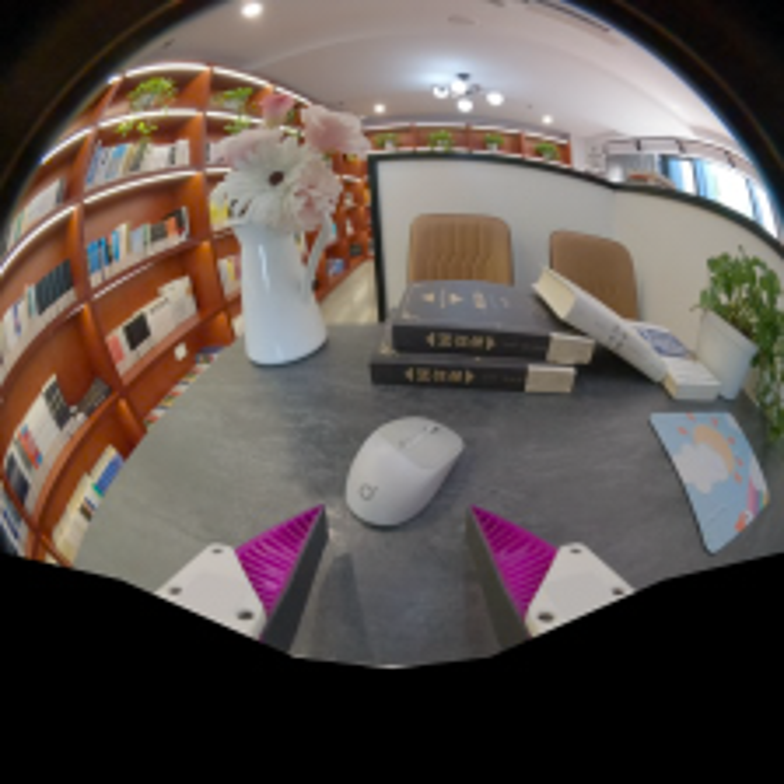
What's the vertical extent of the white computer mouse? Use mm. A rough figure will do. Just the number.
39

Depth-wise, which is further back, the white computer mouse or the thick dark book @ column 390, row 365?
thick dark book

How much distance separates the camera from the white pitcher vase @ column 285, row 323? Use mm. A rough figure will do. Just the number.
383

